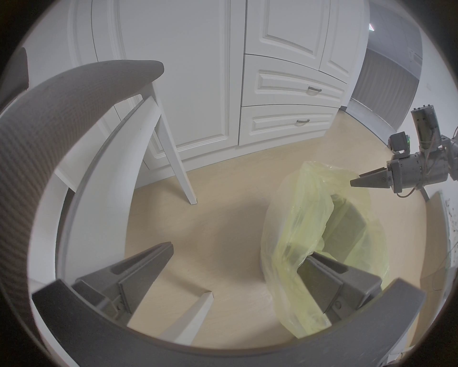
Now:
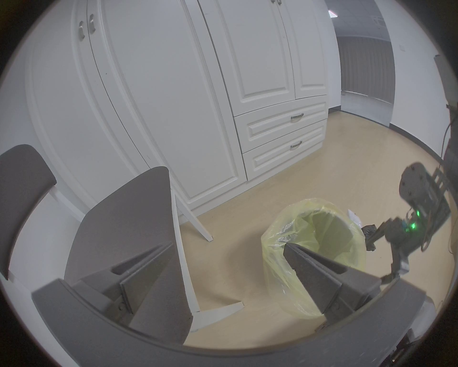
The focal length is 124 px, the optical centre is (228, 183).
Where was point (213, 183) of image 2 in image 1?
[194, 136]
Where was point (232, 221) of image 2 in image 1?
[209, 191]
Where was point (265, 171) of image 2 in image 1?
[261, 140]
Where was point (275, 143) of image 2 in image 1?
[283, 109]
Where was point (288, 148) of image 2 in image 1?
[293, 121]
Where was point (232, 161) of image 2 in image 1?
[227, 112]
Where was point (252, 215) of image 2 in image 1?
[236, 188]
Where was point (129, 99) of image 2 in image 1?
out of view
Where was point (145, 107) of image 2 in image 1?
out of view
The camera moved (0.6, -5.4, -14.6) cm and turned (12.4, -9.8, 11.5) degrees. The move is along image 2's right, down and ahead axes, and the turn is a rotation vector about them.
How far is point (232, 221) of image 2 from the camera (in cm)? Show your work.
Same point in image 1: (209, 191)
Lens distortion: small
Without the rotation = (209, 191) rotated by (-12.4, 9.8, -11.5) degrees = (235, 220)
Disparity in x = 235 − 232 = 3 px, too small to triangulate
Depth ≈ 64.1 cm
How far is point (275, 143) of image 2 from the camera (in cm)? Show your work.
Same point in image 1: (283, 109)
Lens distortion: too large to triangulate
Depth ≈ 64.9 cm
